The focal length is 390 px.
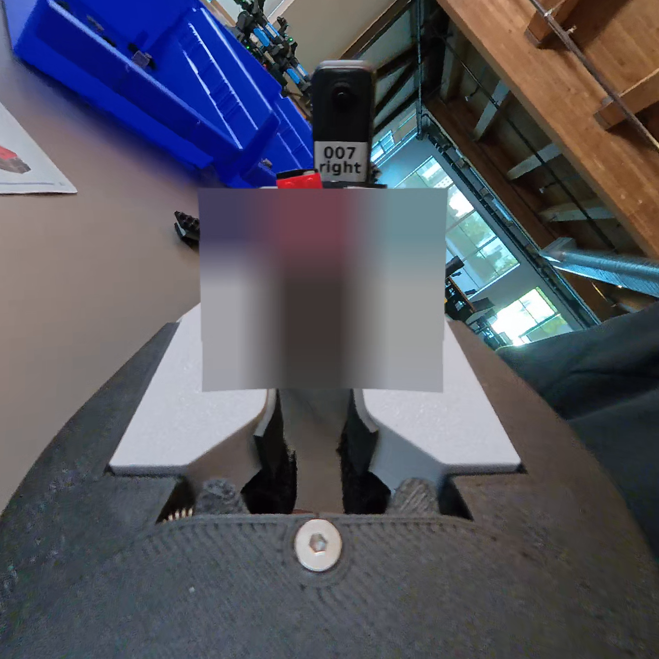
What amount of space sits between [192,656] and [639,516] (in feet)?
0.904

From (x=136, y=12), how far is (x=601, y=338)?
66.0 centimetres

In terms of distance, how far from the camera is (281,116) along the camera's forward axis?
0.654 m

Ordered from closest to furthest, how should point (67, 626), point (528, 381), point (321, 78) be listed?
point (67, 626)
point (321, 78)
point (528, 381)

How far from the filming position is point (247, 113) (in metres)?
0.400

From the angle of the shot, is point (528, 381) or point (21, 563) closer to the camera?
point (21, 563)

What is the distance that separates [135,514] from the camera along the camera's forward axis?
6.0 cm

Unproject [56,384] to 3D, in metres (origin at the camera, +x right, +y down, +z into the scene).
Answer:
(-0.113, 0.021, 0.159)

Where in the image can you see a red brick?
(300, 181)

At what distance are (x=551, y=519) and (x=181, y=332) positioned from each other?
8.0 centimetres

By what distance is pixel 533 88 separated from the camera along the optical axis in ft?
13.398

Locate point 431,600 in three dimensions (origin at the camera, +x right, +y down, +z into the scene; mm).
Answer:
(12, 31, 50)

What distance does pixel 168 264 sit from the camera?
268mm

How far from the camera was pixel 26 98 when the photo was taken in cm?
23.9

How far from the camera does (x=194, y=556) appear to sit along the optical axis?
0.053 m

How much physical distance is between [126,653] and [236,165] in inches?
17.76

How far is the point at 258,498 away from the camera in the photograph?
8.18 inches

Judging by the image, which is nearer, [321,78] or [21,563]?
[21,563]
